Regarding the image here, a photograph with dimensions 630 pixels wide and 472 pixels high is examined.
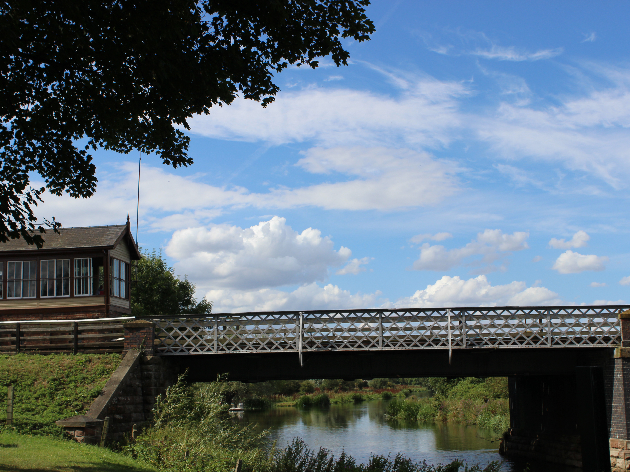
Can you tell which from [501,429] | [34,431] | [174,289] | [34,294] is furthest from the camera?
[174,289]

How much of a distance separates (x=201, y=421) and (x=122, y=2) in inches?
458

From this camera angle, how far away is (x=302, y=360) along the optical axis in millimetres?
20533

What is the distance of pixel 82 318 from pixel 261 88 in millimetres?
19038

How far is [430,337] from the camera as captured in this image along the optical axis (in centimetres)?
2023

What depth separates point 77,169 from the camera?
38.1ft

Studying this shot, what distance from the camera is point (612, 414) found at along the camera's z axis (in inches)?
810

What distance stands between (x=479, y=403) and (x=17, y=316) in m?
31.1

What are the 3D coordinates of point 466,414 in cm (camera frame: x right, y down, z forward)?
(1126, 1326, 4213)

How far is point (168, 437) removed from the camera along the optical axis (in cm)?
1587

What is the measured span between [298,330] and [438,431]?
73.8 feet

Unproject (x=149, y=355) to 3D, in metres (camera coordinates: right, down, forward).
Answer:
(-5.82, 4.20, 20.28)

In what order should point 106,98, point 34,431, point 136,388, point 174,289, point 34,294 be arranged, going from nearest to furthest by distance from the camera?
1. point 106,98
2. point 34,431
3. point 136,388
4. point 34,294
5. point 174,289

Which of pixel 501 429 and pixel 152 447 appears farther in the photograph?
pixel 501 429

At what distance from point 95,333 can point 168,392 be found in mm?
4869

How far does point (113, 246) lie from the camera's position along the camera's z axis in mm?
26654

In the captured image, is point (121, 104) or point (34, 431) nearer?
point (121, 104)

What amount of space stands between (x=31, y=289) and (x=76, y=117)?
18.5 m

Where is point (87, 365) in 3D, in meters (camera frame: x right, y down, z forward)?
(-7.85, 4.46, 19.94)

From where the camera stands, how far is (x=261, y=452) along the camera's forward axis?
57.4 ft

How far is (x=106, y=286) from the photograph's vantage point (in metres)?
26.4

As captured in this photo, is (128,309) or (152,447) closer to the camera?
(152,447)

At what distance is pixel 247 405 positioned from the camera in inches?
2522
